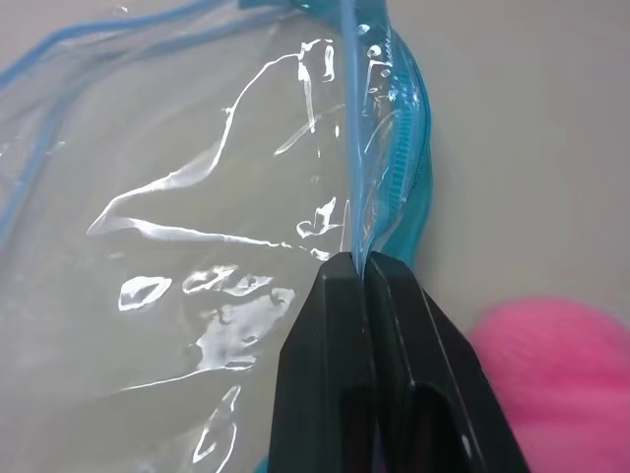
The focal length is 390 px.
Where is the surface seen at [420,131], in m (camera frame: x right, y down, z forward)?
(0.030, -0.030, 0.110)

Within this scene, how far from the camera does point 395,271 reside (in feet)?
0.250

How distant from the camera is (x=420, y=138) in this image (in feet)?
0.356

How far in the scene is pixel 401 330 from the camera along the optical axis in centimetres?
6.4

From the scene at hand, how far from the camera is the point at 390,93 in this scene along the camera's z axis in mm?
119

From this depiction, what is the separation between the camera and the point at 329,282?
2.86 inches

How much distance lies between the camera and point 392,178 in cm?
10.0

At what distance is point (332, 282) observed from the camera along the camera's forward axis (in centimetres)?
7.3

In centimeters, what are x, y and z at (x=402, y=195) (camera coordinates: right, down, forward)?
(2.2, -1.1, 10.0)

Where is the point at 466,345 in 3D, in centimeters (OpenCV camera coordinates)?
(2.5, 1.8, 6.4)

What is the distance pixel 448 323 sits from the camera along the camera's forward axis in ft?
0.220

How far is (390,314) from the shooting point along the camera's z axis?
0.220 ft
